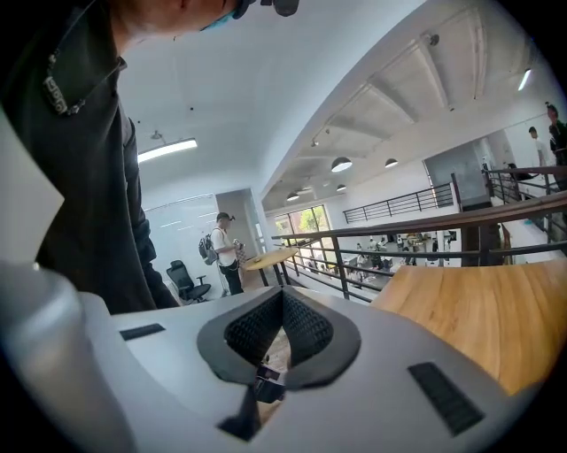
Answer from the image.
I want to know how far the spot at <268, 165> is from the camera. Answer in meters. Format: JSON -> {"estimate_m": 2.33}
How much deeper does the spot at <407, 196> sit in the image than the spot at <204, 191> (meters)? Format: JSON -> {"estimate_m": 1.75}
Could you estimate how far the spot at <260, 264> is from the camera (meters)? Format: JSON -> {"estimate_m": 1.80}
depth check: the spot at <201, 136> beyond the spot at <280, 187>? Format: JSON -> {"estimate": false}
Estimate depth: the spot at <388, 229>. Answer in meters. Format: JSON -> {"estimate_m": 0.84}
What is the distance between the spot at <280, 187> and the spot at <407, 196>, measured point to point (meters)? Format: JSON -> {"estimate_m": 5.67}
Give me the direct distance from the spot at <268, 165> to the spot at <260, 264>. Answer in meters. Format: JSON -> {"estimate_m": 1.72}
